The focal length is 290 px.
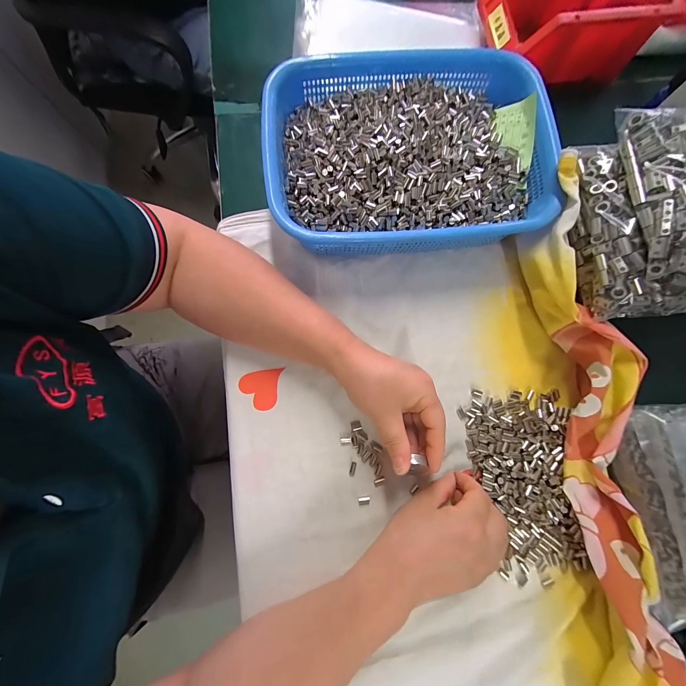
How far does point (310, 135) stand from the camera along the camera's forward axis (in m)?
0.31

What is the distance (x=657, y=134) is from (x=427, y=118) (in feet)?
0.62

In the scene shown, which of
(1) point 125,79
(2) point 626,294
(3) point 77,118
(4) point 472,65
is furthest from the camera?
(3) point 77,118

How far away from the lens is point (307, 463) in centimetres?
29.5

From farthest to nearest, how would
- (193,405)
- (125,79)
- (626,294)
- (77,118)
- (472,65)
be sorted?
(77,118) → (125,79) → (193,405) → (472,65) → (626,294)

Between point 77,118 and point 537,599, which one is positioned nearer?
point 537,599

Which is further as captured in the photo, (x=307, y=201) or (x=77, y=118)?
(x=77, y=118)

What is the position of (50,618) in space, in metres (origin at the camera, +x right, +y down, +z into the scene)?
(-0.168, 0.158, 0.167)

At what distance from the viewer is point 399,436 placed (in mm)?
243

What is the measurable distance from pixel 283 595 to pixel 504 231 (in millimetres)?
396

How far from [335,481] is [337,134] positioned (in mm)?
360

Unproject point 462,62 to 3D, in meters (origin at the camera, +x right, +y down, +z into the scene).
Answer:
(0.128, -0.300, 0.312)

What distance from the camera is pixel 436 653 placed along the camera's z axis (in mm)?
265

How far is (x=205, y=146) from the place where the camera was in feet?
3.61

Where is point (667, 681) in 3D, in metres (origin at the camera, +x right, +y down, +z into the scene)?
(0.265, 0.277, 0.239)

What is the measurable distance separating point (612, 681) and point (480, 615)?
98 mm

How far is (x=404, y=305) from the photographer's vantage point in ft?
1.06

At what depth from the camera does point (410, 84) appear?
315 mm

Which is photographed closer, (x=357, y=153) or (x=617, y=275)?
(x=617, y=275)

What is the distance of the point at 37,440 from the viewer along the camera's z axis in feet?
0.55

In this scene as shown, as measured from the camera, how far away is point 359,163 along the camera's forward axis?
296 mm

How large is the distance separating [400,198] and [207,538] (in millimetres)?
526

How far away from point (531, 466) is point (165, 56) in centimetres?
98.9
